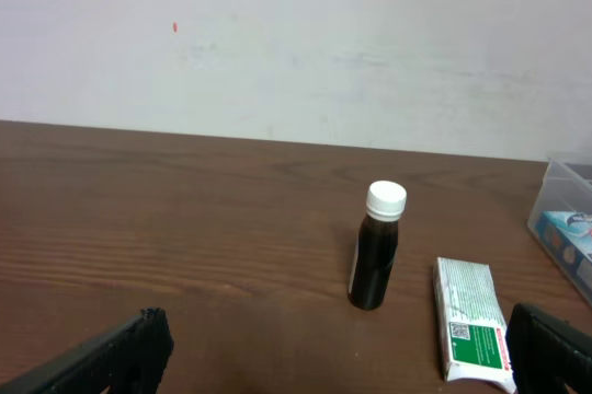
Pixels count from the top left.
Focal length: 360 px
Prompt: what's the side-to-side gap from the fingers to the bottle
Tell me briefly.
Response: 37 mm to the right, roughly.

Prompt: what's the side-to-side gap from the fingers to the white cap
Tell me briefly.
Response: 43 mm to the right, roughly.

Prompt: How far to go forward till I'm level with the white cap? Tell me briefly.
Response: 175 mm more.

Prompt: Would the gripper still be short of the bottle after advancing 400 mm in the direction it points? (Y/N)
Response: N.

